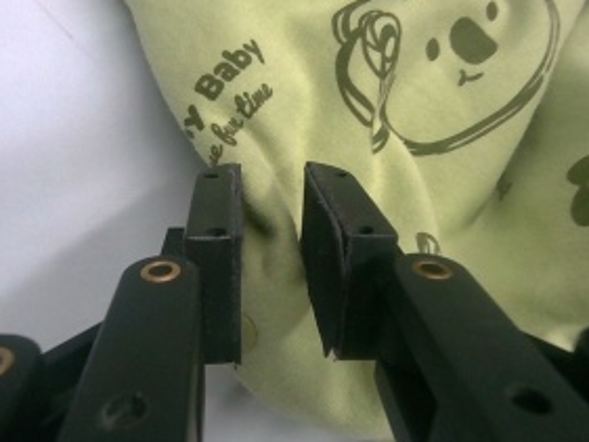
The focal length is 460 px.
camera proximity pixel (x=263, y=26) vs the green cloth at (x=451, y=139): Pixel (x=263, y=26)
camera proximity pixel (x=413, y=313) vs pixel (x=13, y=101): Pixel (x=413, y=313)
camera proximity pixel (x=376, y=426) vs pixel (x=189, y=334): Pixel (x=189, y=334)
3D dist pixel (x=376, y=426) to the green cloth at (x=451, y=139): 4.0 inches
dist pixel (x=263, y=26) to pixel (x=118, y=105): 2.0 inches
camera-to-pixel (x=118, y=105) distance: 5.3 inches
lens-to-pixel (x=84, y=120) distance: 5.1 inches
